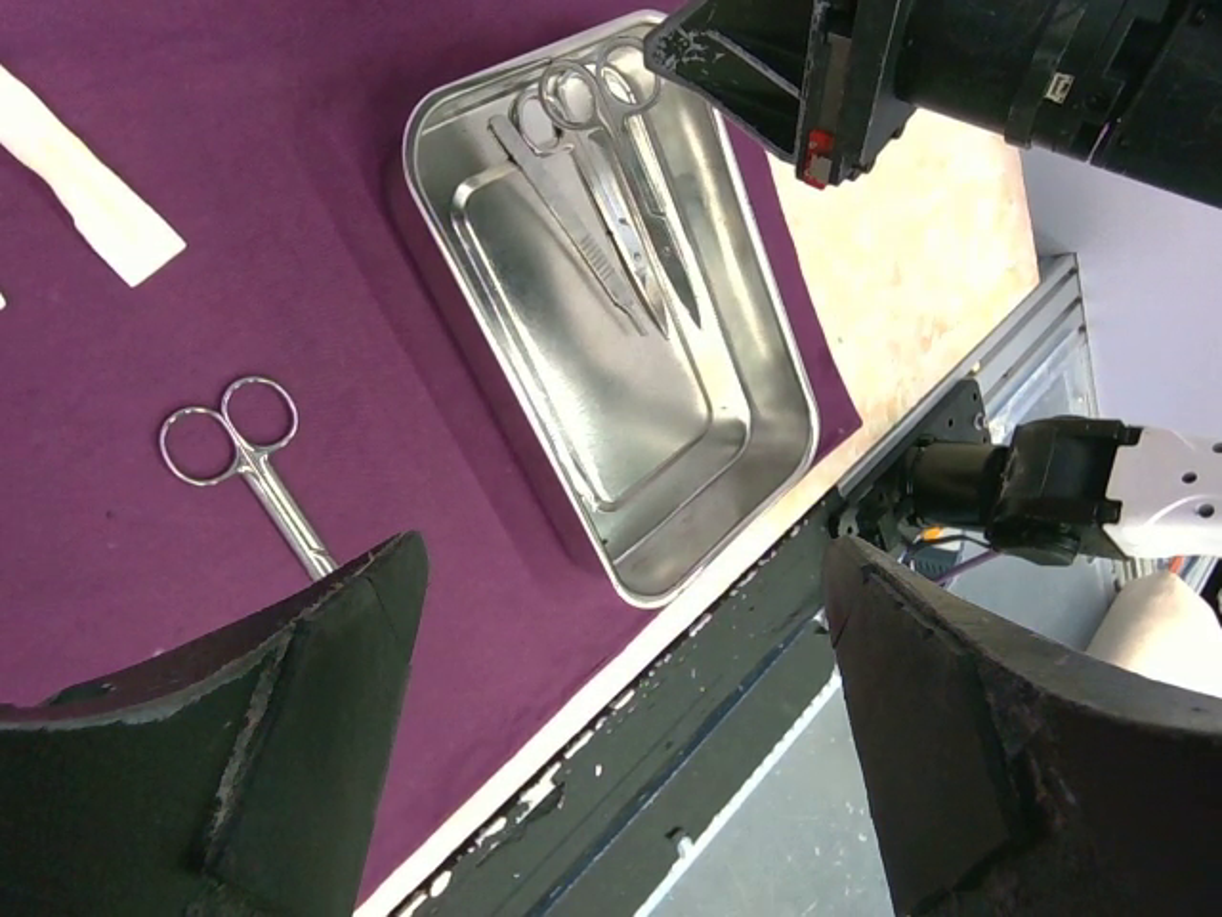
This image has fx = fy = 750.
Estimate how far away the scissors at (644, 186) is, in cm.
36.9
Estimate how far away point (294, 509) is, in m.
0.292
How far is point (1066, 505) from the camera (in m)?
0.426
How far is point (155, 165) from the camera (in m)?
0.253
